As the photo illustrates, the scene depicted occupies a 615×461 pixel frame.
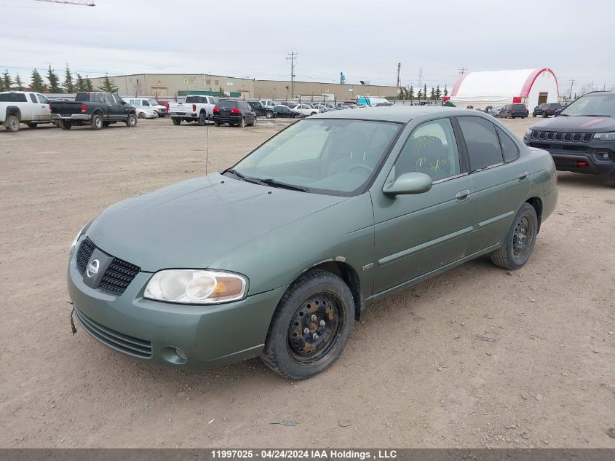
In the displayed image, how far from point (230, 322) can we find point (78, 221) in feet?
15.8

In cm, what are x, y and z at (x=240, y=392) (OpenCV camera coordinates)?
(-42, 101, 293)

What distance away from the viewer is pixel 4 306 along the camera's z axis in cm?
396

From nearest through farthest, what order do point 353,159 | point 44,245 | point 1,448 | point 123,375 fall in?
point 1,448, point 123,375, point 353,159, point 44,245

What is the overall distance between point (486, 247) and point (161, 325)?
10.1ft

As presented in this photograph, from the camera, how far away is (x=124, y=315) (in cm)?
259

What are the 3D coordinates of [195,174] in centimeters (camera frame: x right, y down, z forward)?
(-245, -122, 1034)

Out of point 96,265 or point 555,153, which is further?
point 555,153

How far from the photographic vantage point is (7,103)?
20.3 meters

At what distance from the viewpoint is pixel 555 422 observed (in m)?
2.67

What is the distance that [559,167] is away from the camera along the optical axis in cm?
901

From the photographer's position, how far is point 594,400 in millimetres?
2854

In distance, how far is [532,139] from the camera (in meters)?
9.50

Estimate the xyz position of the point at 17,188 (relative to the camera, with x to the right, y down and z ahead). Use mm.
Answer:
(-5326, -763, 8695)

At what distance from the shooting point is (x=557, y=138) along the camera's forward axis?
9031mm

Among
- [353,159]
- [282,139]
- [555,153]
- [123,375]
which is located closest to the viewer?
[123,375]

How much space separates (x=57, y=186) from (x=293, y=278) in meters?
7.94

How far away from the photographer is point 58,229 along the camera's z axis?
20.0ft

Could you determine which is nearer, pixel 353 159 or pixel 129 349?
pixel 129 349

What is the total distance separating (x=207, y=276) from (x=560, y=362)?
8.11 ft

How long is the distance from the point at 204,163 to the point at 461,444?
35.6 feet

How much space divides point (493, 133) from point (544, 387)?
8.15 feet

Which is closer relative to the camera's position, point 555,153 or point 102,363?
point 102,363
